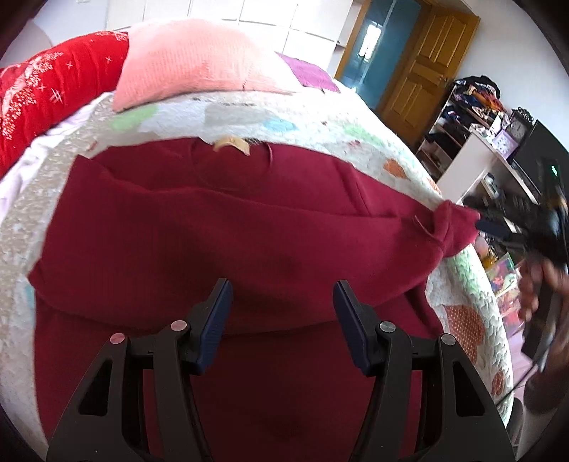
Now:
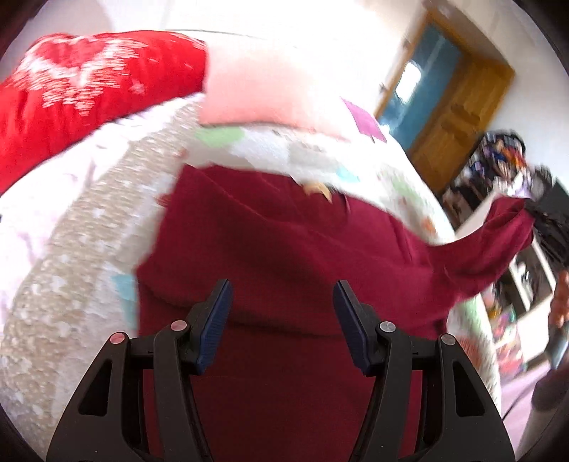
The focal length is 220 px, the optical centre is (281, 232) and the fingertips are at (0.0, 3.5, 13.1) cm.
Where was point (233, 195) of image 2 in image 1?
[119, 176]
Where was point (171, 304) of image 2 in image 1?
[61, 310]
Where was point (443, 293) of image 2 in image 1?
[419, 250]
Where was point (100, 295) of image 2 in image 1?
[18, 307]
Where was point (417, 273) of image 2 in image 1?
[379, 227]
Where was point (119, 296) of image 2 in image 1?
[29, 306]
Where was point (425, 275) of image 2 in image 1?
[391, 230]
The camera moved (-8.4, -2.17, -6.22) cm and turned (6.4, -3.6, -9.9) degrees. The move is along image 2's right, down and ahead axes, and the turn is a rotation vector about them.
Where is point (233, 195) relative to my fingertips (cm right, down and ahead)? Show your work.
In image 1: (119, 176)
Lens distortion: too large to triangulate
Estimated depth ≈ 25.9 cm
Right of the camera ≈ -5.8 cm
Down from the camera ≈ -4.5 cm
Offset = (right, down, depth) − fingertips = (-5.8, -4.5, 25.9) − (0.0, 3.5, 13.1) = (-5.8, -8.0, 12.8) cm
Between the fingers? no
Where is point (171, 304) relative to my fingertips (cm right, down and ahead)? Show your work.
In image 1: (61, 310)
Lens distortion: too large to triangulate
Estimated depth ≈ 15.5 cm
Right of the camera ≈ -8.8 cm
Down from the camera ≈ 5.8 cm
Offset = (right, down, depth) − fingertips = (-8.8, 5.8, 15.5) − (0.0, 3.5, 13.1) = (-8.8, 2.3, 2.4) cm
Between the fingers? no
